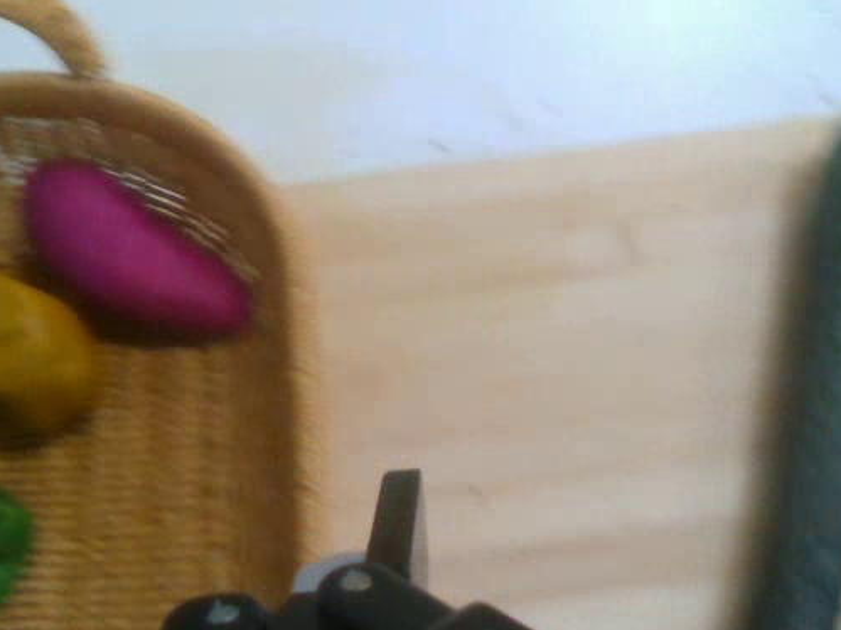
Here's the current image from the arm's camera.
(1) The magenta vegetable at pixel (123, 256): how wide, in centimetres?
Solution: 4.4 cm
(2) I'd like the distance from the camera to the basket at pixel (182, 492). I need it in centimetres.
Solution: 41.5 cm
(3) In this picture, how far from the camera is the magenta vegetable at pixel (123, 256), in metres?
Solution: 0.417 m
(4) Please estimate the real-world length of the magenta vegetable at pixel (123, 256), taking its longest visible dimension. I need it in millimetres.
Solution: 103 mm
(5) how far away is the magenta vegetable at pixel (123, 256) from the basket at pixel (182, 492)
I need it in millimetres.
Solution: 99 mm
